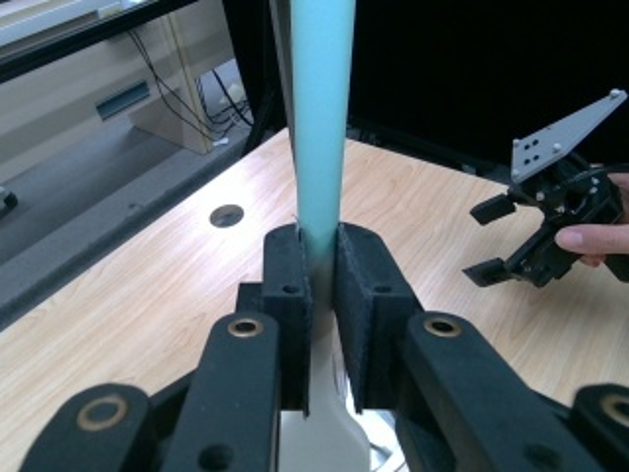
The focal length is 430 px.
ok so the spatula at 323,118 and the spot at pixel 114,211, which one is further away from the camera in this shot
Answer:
The spot at pixel 114,211
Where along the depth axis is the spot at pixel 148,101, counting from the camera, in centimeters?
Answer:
161.0 cm
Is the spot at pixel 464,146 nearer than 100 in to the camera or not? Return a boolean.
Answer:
True
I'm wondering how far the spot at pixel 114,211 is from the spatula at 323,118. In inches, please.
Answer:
69.7 in
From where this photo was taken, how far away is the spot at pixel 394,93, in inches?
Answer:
49.0 in
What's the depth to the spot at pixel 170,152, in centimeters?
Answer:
195.7 cm
